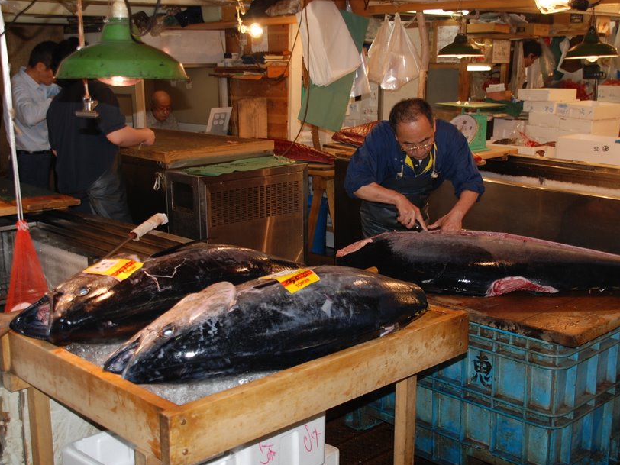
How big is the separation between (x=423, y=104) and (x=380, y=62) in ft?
6.96

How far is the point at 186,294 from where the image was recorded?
2371mm

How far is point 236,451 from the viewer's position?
7.25 feet

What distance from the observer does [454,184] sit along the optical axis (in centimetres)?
458

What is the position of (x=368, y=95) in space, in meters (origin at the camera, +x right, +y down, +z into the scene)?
(0.55, -1.28, 6.70)

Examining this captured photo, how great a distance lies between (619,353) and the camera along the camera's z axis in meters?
3.39

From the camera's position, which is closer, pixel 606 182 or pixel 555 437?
pixel 555 437

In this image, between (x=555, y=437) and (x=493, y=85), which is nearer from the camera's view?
(x=555, y=437)

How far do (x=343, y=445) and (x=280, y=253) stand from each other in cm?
221

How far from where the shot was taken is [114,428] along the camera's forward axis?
6.41 ft

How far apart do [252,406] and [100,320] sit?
0.56 metres

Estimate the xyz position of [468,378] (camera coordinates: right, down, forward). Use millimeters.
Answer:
(735, 676, 3294)

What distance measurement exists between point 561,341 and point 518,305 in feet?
1.31

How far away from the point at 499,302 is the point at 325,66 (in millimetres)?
3202

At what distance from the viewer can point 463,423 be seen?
3.36 meters

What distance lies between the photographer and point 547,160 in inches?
235

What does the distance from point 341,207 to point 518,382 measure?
3557 mm

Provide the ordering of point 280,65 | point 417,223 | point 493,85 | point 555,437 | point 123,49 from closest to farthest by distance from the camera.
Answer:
point 123,49 < point 555,437 < point 417,223 < point 280,65 < point 493,85

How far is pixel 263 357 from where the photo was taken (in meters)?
2.02

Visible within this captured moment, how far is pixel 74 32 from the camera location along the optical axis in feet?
33.5

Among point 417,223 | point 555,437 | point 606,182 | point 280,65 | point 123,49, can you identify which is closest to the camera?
point 123,49

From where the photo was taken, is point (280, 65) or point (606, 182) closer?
point (606, 182)

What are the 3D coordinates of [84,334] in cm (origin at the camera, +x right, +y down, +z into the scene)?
(-67, 30, 215)
